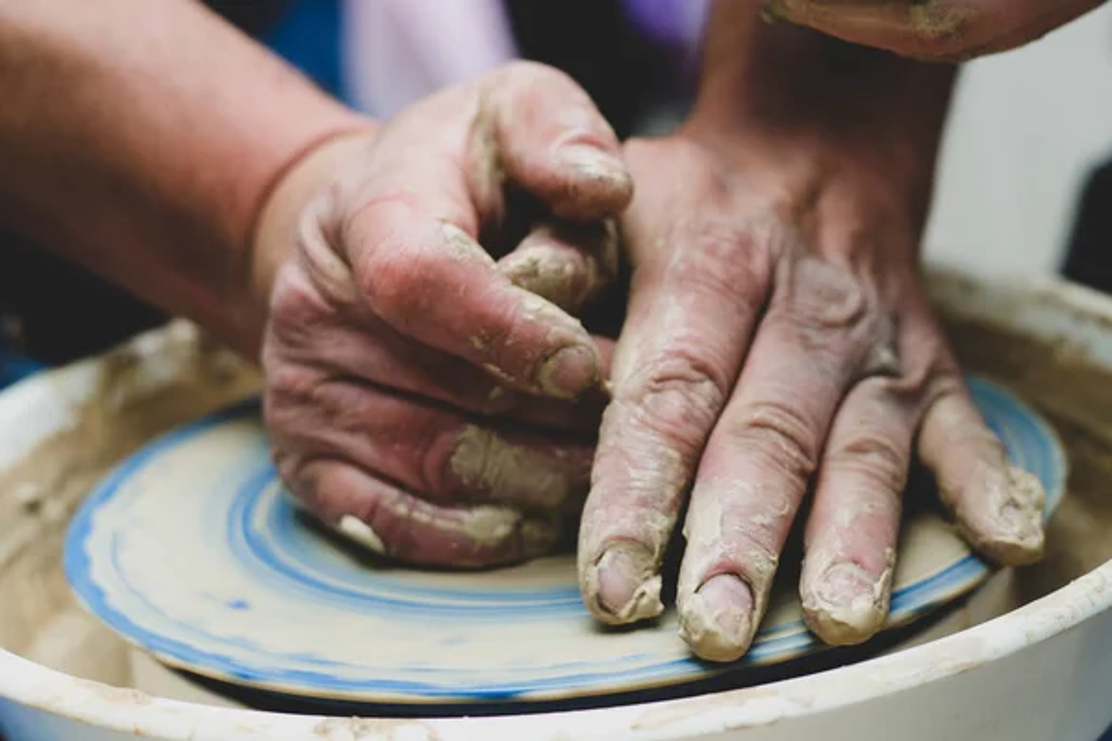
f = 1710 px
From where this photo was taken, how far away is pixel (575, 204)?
About 18.6 inches.
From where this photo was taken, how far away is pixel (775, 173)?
About 21.1 inches.
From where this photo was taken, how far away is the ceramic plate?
About 18.2 inches.
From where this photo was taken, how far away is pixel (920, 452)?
About 19.4 inches.
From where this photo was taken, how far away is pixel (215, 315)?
About 25.1 inches.
